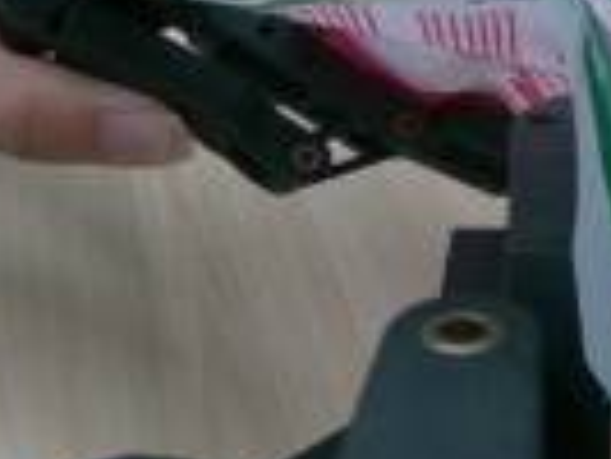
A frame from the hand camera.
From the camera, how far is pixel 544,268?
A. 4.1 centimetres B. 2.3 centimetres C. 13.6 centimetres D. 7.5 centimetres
D.
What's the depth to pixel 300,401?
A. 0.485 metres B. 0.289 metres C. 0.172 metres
B.
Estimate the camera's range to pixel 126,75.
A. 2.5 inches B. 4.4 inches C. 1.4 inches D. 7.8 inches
D.
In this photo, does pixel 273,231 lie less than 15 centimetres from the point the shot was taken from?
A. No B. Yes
A.
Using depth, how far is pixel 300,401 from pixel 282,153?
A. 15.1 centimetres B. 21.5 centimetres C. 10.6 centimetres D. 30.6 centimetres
C.
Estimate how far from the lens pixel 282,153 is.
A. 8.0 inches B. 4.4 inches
A.
